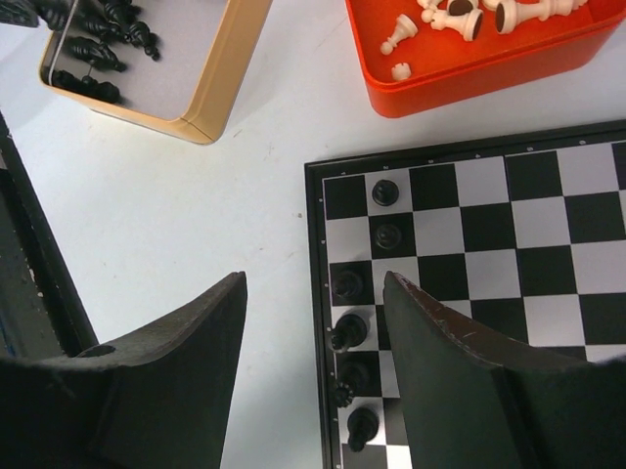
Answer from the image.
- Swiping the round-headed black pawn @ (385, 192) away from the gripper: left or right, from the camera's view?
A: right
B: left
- A: right
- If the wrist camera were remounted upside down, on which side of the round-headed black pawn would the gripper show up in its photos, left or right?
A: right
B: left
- A: right
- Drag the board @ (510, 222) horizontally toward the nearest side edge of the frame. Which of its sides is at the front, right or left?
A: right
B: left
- A: right
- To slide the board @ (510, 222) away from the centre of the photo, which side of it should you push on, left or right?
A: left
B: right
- A: left
